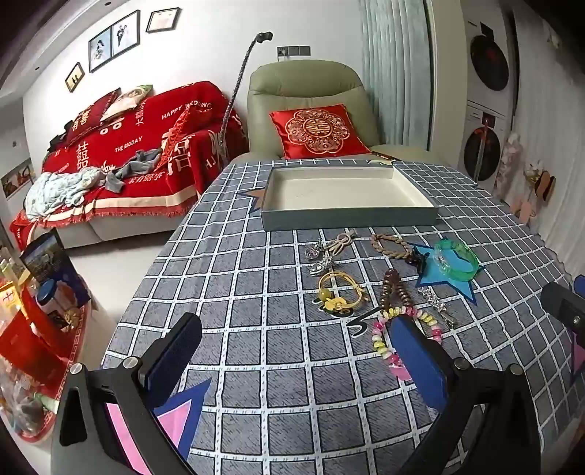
Hey, which is nearer the camera, the point at (481, 261) or the point at (352, 90)?
point at (481, 261)
Quick one: depth of the point at (376, 286)? I need it in inches. A rough figure will do. Number only.
10
Say which is nearer to the lens: the point at (302, 407) or the point at (333, 160).
point at (302, 407)
Let me know the depth of the point at (227, 208). I need it in inches. A rough figure will do. Number only.
17
What's the range from the camera to the point at (193, 122)? I need it in inches. A rough figure will do. Number only.
39
Any idea how far the point at (352, 90) is from the point at (227, 208)? I need it in inches. A rough figure will do. Number only.
49
If I drew a straight line from the point at (302, 407) to the point at (193, 122), how long would it be? I need it in inches. A rough figure will do. Number only.
50
